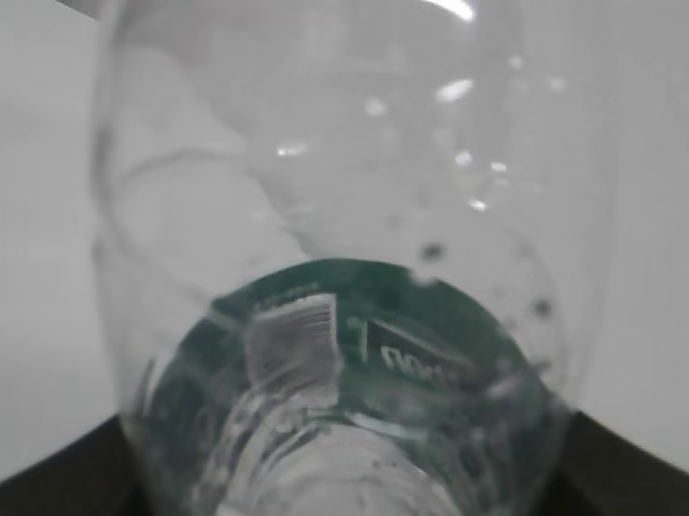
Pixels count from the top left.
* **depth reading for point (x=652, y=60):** 317 mm
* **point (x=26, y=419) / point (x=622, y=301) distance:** 313 mm
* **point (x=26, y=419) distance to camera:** 248 mm
